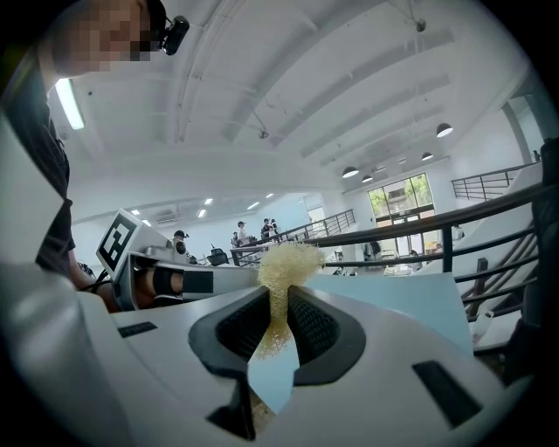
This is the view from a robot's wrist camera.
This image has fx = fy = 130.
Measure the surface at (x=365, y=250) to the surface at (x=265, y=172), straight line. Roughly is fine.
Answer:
Approximately 628 centimetres.
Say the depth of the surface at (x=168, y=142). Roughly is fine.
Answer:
Approximately 196 centimetres.
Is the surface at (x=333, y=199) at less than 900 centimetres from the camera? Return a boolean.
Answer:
True
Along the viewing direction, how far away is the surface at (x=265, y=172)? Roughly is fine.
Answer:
Approximately 370 centimetres.
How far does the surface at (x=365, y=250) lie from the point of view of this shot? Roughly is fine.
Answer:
Approximately 612 centimetres.
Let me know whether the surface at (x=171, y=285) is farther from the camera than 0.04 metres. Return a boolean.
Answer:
True
